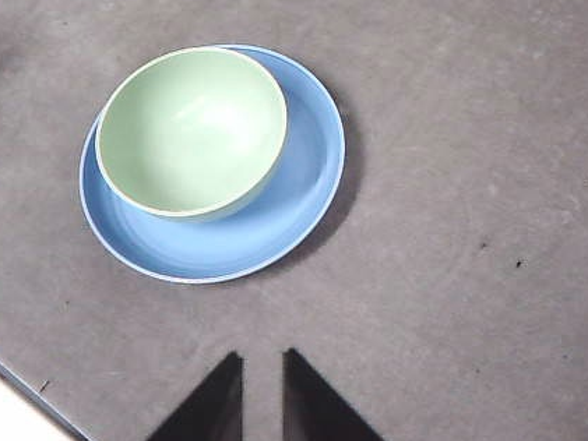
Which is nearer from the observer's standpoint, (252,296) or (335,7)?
(252,296)

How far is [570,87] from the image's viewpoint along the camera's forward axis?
18.63 inches

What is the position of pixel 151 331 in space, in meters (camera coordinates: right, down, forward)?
(-0.100, 0.078, 0.438)

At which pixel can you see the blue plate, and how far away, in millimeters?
(299, 189), 462 millimeters

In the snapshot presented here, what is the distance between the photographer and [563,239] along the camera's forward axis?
0.427 metres

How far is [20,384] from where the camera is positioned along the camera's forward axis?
439 mm

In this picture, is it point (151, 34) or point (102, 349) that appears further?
point (151, 34)

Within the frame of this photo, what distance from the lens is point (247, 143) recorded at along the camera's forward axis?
18.64 inches

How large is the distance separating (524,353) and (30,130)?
41.9 cm

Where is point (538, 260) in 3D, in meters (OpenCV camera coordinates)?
(0.160, 0.026, 0.424)

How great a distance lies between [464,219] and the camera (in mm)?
441

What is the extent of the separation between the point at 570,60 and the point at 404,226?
0.596 ft

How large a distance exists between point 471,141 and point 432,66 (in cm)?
7.4

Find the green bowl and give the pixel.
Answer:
(192,130)

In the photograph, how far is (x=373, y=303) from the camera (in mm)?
425

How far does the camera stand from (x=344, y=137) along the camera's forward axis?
45.9cm

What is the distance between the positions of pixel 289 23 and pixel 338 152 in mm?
145

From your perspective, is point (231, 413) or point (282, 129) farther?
point (282, 129)

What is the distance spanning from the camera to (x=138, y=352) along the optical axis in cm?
43.3
